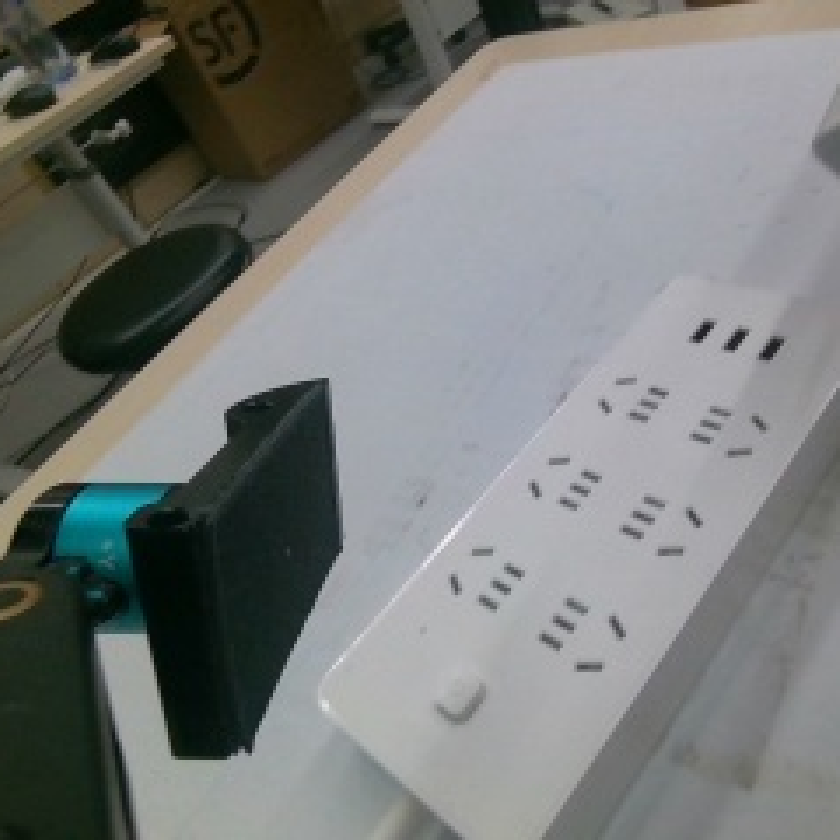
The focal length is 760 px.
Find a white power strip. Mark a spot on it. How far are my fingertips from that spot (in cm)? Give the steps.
Where the fingertips would meet: pixel (593, 470), depth ≈ 11.4 cm
White power strip: pixel (509, 684), depth ≈ 21.2 cm
Ahead = object depth − fingertip depth = 21.2 − 11.4 = 9.8 cm
Right of the fingertips ≈ -1.5 cm
Down from the fingertips ≈ 6.6 cm
Total distance = √(ahead² + right² + down²) = √(9.8² + (-1.5)² + 6.6²) = 11.9 cm
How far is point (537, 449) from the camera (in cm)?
27.2
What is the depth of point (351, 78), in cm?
261.0
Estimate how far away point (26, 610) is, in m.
0.06
